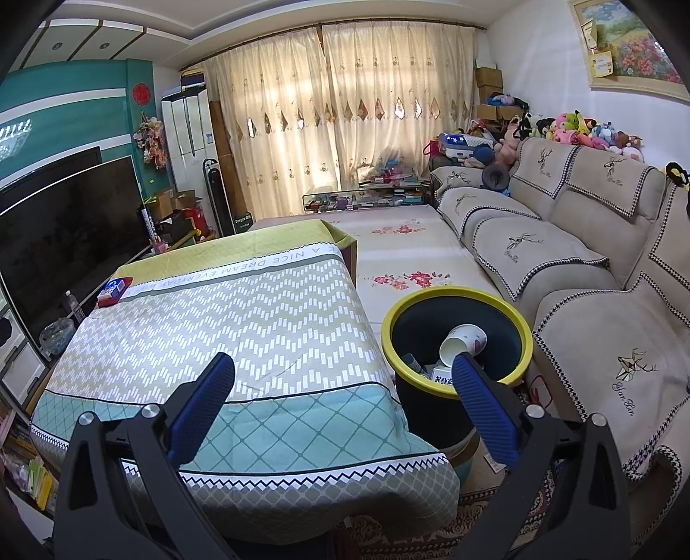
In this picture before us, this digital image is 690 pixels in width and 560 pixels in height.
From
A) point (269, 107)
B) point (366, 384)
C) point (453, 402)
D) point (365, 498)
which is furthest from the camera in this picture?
point (269, 107)

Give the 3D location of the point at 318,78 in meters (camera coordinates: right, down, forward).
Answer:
(-0.266, -2.175, 2.213)

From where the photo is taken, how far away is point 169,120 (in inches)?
74.06

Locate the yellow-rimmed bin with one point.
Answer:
(457, 297)

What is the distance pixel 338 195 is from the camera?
2.693 m

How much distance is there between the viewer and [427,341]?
480mm

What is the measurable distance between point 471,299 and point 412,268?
1.052 metres

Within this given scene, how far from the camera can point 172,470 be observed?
4.1cm

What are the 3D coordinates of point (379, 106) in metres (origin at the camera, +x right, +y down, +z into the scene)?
(0.386, -1.870, 2.361)

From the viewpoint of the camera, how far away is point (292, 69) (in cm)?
214.0

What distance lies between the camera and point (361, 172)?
2821 mm

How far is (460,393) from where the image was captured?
0.316 ft

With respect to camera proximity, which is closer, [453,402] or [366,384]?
[366,384]

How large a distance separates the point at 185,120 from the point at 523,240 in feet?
9.821

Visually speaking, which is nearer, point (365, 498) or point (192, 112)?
point (365, 498)

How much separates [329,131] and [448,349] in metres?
2.828

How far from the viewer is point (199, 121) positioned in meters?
2.063

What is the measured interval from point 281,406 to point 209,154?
2.838 metres
